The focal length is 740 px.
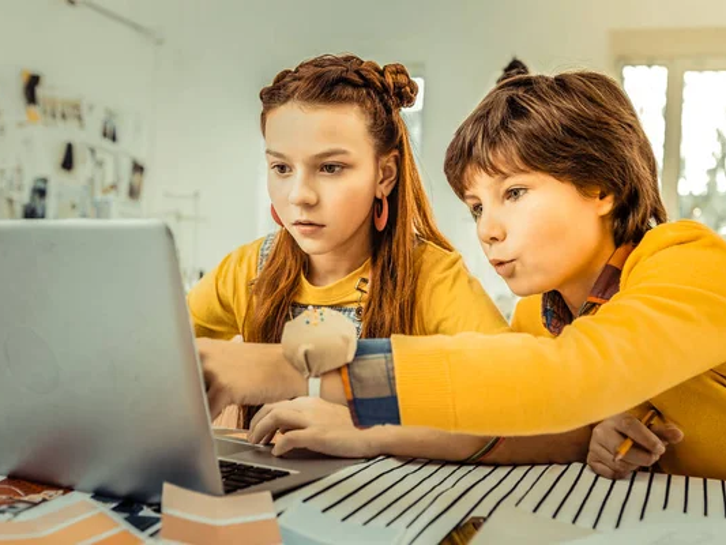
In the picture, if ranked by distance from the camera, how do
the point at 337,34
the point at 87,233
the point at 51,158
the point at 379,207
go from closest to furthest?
the point at 87,233, the point at 379,207, the point at 51,158, the point at 337,34

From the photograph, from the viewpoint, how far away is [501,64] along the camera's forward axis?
293 cm

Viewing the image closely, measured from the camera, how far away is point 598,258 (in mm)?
915

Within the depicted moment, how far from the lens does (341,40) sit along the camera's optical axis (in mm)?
3009

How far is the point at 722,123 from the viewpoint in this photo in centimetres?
295

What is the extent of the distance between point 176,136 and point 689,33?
2081 millimetres

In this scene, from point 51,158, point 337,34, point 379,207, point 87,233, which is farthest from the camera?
point 337,34

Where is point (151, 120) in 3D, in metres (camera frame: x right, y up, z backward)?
(-0.85, 0.61, -3.00)

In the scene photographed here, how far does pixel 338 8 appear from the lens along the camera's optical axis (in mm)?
3026

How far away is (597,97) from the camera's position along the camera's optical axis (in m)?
0.91

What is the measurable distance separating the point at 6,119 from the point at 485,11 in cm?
181

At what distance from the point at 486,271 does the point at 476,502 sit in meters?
2.36

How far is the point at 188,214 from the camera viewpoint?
3.14 meters

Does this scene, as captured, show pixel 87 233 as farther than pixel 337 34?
No

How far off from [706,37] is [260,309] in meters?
2.46

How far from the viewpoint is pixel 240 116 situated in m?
3.04

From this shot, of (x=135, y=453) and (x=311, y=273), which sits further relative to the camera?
(x=311, y=273)

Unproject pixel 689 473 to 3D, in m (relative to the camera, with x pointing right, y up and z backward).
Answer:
(0.38, -0.23, -0.86)

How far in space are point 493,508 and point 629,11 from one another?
2.72 meters

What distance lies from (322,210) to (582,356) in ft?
1.87

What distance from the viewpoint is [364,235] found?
119cm

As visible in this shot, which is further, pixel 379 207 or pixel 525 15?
pixel 525 15

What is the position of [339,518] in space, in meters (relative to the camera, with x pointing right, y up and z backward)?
(-0.02, -0.18, -0.55)
